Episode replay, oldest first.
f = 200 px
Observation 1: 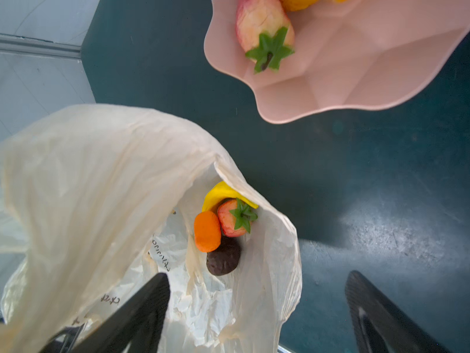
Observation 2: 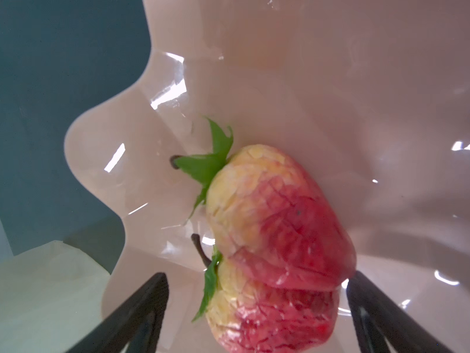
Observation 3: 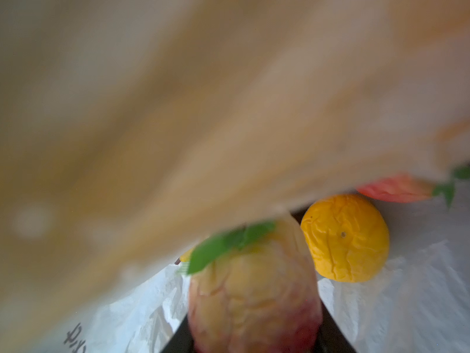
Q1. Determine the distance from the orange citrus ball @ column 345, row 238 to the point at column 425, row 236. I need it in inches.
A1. The distance is about 2.2 inches.

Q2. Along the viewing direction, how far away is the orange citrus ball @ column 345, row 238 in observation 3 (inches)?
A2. Approximately 5.5 inches.

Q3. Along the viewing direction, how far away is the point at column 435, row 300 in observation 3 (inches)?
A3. 5.4 inches, roughly.

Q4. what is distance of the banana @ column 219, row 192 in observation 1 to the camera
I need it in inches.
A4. 12.6 inches or so.

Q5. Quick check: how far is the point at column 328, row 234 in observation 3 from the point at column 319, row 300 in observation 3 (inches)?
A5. About 3.4 inches.

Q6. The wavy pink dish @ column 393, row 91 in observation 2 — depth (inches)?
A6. 2.5 inches or so.

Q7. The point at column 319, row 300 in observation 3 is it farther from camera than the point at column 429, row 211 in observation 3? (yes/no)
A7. no

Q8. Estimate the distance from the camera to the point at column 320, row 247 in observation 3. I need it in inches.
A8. Somewhere near 5.9 inches.

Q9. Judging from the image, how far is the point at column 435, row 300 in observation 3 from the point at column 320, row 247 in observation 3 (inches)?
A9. About 3.6 inches apart.

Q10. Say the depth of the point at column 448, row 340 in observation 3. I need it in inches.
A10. It's roughly 5.4 inches from the lens.

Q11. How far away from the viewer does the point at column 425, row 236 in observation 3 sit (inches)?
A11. The depth is 5.1 inches.

